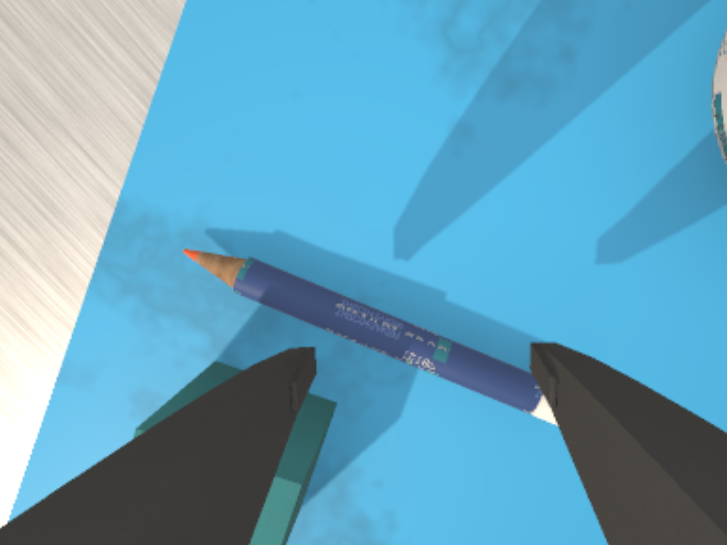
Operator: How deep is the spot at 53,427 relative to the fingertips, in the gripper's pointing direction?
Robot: About 3.1 cm.
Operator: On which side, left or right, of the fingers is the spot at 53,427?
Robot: Left.
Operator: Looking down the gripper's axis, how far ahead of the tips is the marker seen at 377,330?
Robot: About 1.6 cm.
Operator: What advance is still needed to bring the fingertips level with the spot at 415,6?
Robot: About 2.9 cm.
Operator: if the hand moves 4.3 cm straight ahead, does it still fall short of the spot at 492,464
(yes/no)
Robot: No.
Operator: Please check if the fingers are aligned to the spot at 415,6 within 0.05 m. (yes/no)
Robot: No.
